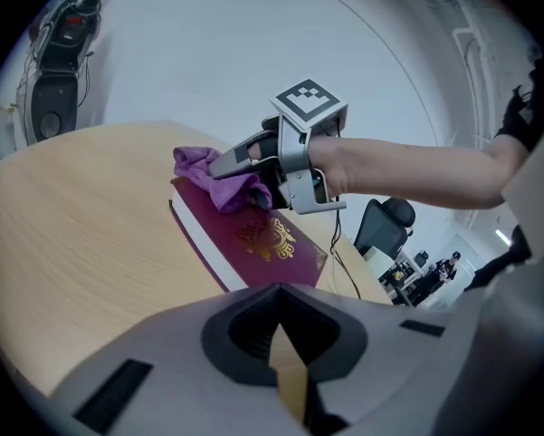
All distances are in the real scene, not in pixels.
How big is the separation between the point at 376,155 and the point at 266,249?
0.166m

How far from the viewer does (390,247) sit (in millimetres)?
824

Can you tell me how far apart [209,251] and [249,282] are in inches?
2.19

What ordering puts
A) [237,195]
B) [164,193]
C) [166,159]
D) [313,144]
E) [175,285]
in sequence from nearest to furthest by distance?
[175,285], [313,144], [237,195], [164,193], [166,159]

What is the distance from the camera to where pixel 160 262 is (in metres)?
0.118

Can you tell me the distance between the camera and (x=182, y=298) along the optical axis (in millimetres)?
106

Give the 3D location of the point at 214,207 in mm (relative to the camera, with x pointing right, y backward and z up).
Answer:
(-72, -166, 14)

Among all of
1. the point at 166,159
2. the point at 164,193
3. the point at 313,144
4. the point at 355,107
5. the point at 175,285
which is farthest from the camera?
the point at 355,107

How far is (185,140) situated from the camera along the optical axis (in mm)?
455

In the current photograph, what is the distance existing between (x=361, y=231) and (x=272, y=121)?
872mm

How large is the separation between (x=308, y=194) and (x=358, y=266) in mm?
454

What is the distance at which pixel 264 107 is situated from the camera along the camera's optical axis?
0.685 meters

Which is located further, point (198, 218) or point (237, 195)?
point (237, 195)

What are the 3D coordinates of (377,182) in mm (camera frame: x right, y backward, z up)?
(123, -132, 41)

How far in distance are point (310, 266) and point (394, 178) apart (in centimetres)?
15.0

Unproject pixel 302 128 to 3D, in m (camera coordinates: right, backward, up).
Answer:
(0.030, -0.116, 0.087)

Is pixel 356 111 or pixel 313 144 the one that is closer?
pixel 313 144

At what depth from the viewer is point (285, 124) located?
0.402ft

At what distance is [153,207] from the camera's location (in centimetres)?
16.2

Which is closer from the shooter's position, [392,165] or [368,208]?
[392,165]

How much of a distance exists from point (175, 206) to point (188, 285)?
11.3 centimetres

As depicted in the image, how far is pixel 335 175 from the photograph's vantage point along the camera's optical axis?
0.474ft

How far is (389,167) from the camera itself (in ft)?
0.390
